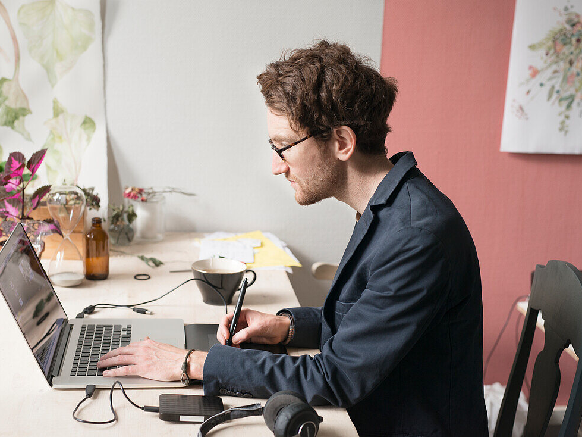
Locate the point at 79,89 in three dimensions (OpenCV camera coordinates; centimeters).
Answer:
(-76, -46, 198)

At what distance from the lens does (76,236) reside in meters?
1.72

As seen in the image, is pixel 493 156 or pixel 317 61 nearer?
pixel 317 61

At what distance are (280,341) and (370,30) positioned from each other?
1384 mm

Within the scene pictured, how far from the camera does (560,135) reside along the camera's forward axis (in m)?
2.24

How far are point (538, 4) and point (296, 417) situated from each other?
1.97 metres

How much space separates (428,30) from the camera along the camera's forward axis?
2.12m

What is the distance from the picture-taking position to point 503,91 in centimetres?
221

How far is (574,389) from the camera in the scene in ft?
3.50

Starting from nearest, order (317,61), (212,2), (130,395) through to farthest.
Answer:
(130,395)
(317,61)
(212,2)

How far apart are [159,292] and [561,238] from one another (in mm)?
1746

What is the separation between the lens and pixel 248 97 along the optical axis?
2.09 meters

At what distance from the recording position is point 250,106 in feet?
6.88

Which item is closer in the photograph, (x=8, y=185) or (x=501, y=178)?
(x=8, y=185)

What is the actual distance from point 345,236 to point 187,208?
2.11ft

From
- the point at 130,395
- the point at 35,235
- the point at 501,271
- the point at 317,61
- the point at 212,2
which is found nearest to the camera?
the point at 130,395

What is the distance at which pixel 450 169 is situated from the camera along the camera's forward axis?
225cm

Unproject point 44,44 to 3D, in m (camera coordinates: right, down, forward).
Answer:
(-0.86, -0.61, 1.94)

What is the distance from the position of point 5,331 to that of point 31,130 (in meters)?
1.02

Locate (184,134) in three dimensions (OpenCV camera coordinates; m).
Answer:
(-0.40, -0.32, 2.08)

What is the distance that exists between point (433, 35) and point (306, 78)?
48.5 inches

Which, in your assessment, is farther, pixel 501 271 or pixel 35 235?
pixel 501 271

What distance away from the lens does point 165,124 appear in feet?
6.76
